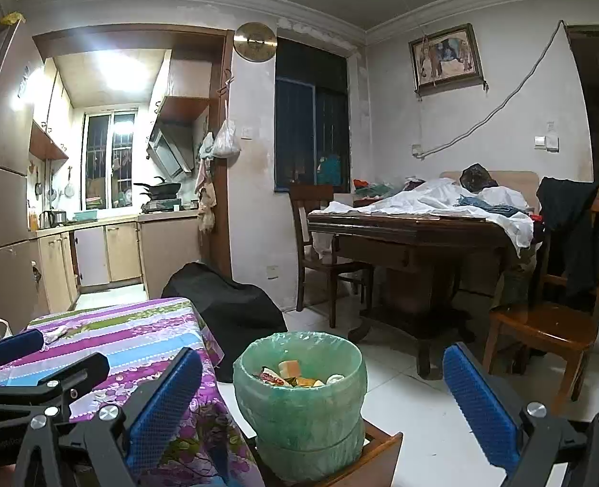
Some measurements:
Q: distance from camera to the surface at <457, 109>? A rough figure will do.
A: 1.74 metres.
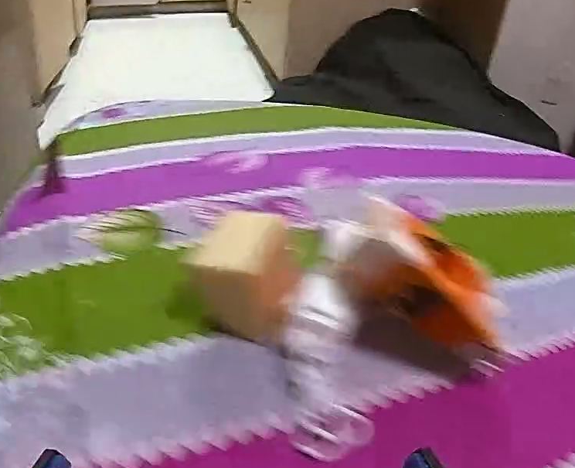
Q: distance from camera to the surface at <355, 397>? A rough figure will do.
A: 0.19 metres.
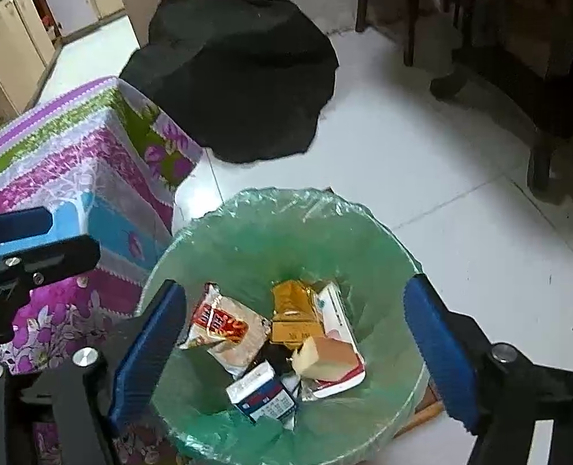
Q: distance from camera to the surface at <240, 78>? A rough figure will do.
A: 1.08 metres.
